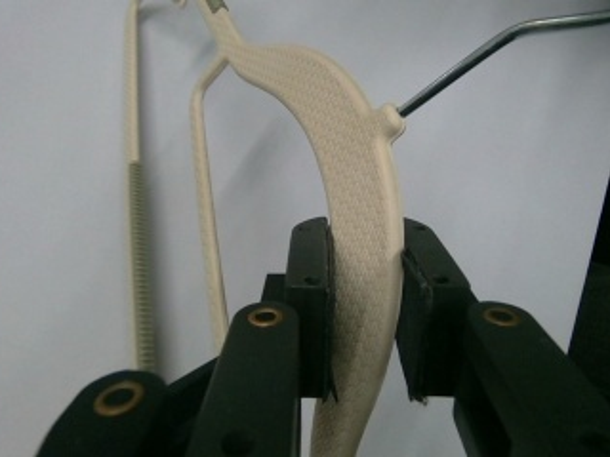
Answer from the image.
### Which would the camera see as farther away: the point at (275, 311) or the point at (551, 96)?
point at (551, 96)

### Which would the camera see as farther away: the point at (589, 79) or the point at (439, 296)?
point at (589, 79)

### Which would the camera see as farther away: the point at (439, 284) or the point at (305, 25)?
point at (305, 25)

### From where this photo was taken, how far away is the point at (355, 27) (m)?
0.240

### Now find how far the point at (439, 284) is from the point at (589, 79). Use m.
0.206

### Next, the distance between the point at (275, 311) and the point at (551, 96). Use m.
0.207

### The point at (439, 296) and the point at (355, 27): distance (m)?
0.212

